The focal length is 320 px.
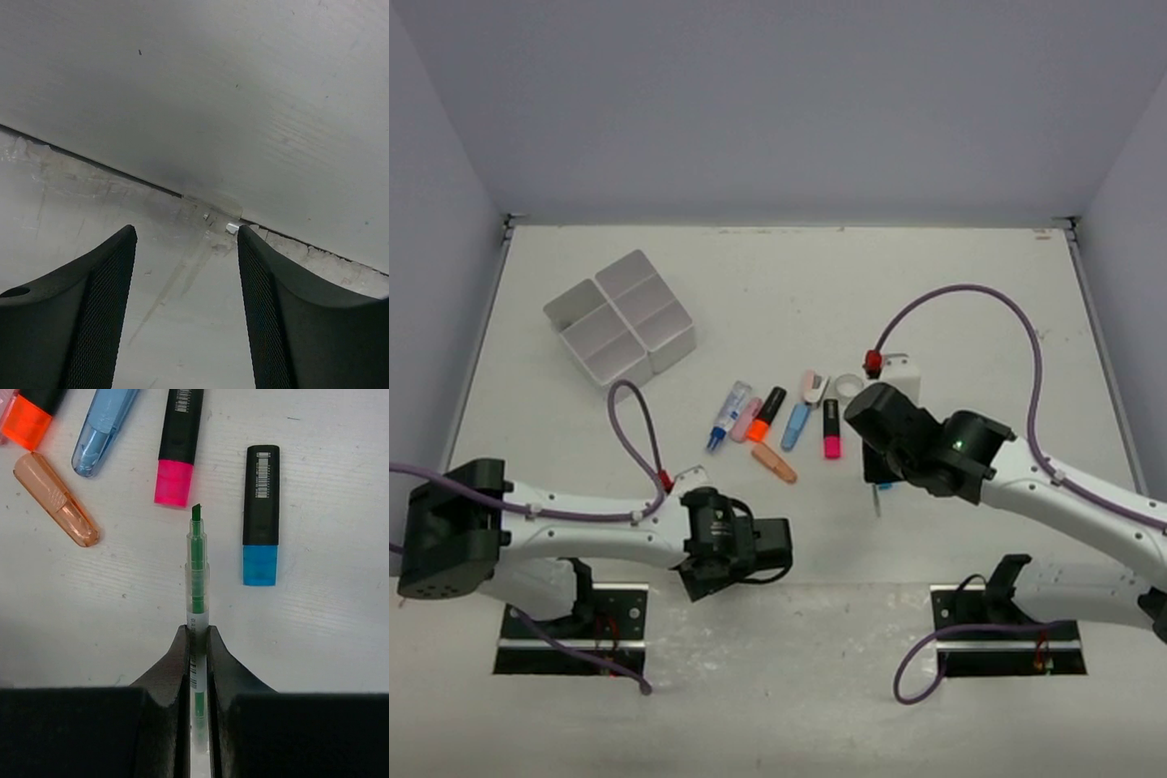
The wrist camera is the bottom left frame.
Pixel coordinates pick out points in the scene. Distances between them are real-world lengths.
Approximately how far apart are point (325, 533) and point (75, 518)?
0.652ft

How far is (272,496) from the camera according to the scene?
235 mm

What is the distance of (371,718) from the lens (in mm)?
31

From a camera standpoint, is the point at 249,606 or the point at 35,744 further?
the point at 249,606

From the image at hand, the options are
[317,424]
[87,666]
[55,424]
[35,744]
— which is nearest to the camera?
[35,744]

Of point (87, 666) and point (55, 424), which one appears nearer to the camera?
point (55, 424)

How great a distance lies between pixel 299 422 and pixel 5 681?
348mm

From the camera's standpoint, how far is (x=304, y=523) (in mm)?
249

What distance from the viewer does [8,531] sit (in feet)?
0.915

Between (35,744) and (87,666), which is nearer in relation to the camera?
(35,744)

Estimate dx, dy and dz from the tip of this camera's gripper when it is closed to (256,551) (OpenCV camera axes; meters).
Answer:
(0.044, -0.044, 0.093)

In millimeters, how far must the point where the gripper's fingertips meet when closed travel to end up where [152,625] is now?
139

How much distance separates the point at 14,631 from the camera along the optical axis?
0.979 feet

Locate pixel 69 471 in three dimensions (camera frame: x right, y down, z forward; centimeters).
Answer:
(-10.2, -9.1, 26.2)

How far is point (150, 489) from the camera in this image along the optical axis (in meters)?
0.258

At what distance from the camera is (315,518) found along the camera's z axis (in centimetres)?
24.7

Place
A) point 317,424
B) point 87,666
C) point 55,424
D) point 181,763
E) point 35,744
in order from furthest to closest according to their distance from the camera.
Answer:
point 87,666 > point 55,424 > point 317,424 > point 181,763 > point 35,744

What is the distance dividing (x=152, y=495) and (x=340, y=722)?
247 mm

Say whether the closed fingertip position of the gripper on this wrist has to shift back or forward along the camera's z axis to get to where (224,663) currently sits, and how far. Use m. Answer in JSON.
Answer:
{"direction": "back", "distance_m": 0.053}

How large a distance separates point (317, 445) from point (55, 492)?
20.5 centimetres

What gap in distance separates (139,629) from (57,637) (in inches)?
3.06

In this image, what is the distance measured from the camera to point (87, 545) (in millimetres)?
265

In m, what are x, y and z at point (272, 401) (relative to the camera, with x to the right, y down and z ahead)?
(0.057, -0.135, 0.234)

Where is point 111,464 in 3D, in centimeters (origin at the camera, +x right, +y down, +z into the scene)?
(-6.6, -9.5, 25.7)

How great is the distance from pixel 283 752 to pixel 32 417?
0.287m

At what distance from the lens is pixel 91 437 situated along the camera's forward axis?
24.2cm

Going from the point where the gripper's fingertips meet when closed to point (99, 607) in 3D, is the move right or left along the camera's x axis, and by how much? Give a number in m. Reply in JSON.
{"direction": "left", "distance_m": 0.087}
